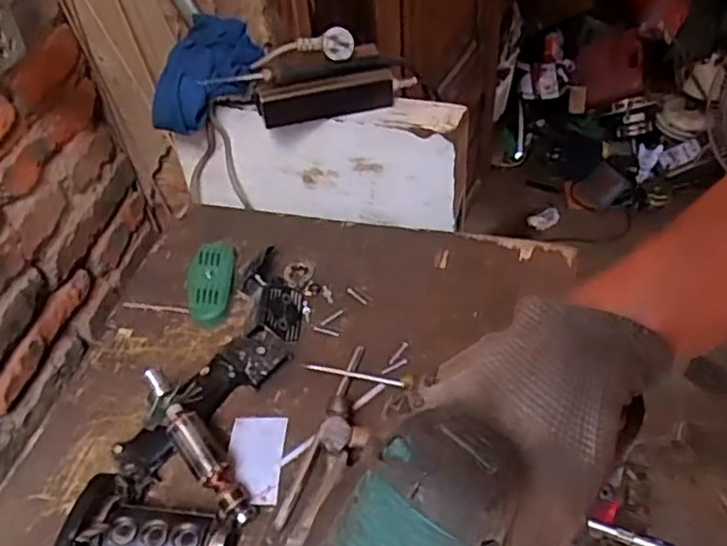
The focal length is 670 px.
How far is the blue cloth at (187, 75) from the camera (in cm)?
77.8
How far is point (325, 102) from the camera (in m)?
0.71
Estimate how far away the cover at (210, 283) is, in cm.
73.3
